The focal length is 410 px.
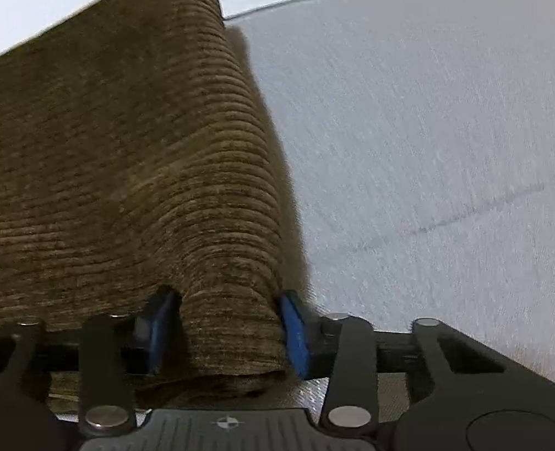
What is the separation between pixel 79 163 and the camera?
164 mm

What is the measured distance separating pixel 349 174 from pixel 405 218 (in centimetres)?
3.9

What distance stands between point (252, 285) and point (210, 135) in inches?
2.30

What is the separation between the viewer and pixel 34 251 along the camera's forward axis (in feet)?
0.516

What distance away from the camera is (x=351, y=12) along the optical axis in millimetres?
271

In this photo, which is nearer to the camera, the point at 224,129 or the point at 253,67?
the point at 224,129

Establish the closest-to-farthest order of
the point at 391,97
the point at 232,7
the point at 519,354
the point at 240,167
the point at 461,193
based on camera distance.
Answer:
1. the point at 240,167
2. the point at 519,354
3. the point at 461,193
4. the point at 391,97
5. the point at 232,7

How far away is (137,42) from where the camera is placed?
0.170 m

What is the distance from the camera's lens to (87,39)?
0.180m

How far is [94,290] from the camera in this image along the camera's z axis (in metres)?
0.147

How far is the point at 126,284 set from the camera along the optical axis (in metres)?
0.145

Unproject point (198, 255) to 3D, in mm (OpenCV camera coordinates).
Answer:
(-25, 9, 128)

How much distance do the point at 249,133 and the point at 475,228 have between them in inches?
5.09

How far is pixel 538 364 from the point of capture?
16.6 cm

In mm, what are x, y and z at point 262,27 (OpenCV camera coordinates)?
(-8, -143, 276)

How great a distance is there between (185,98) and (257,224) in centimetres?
6.2

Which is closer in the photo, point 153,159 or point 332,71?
point 153,159

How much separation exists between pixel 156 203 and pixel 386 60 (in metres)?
0.185

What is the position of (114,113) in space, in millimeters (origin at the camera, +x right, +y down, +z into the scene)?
(-70, -49, 165)

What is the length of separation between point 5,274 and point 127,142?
85 millimetres

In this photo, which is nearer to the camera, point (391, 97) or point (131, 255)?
point (131, 255)

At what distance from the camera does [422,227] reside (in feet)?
0.664

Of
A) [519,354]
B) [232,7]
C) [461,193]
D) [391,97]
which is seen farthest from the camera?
[232,7]
